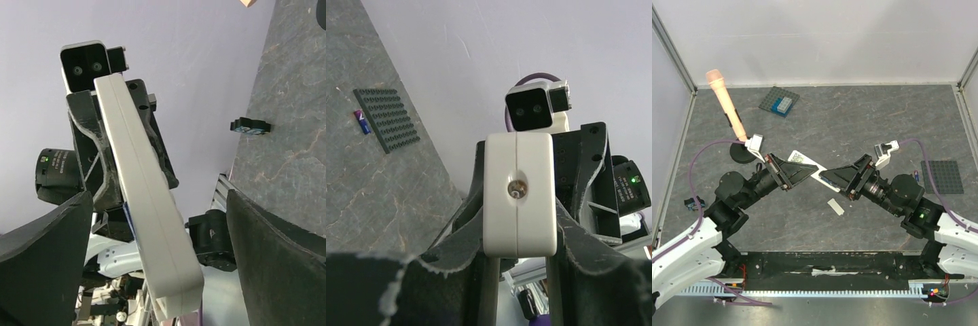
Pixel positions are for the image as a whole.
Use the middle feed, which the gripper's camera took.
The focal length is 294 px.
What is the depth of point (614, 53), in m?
0.716
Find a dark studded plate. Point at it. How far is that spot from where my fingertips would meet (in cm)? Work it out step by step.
Where the fingertips would meet: at (523, 201), depth ≈ 14.9 cm
Dark studded plate: at (386, 119), depth ≈ 57.4 cm
Forward = object depth − fingertip depth = 57.4 − 14.9 = 42.5 cm
Right of the fingertips ≈ -27.6 cm
Down from the fingertips ≈ -10.6 cm
Total distance = √(forward² + right² + down²) = √(42.5² + (-27.6)² + (-10.6)²) = 51.8 cm
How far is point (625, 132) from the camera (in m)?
0.768
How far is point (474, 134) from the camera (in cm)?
79.6
